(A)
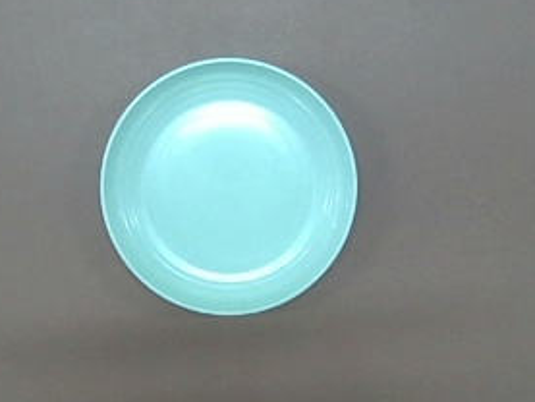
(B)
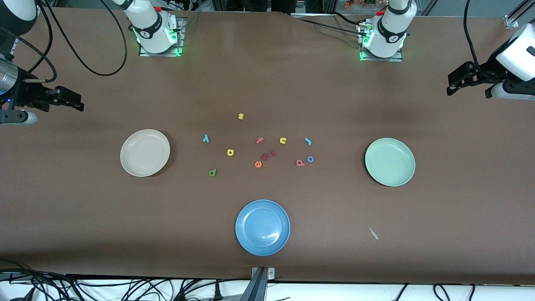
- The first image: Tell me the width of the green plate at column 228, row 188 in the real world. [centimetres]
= 19.7
